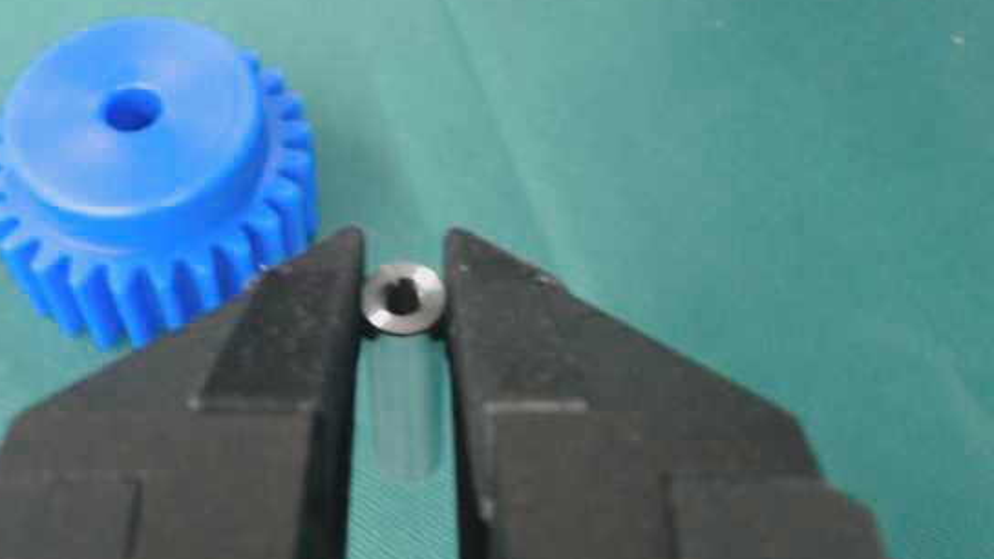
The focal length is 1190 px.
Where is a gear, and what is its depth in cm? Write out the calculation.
Pixel: (147, 161)
Endpoints: (6, 261), (282, 79)
Apparent span = √((282 - 6)² + (261 - 79)²) = 331 px
Actual span ≈ 7.9 cm
Depth = focal length × actual span / apparent span = 1190 × 7.9 / 331 = 28.4 cm
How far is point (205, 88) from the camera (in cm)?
27.4
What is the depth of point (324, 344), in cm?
11.1
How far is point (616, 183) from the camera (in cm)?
31.1
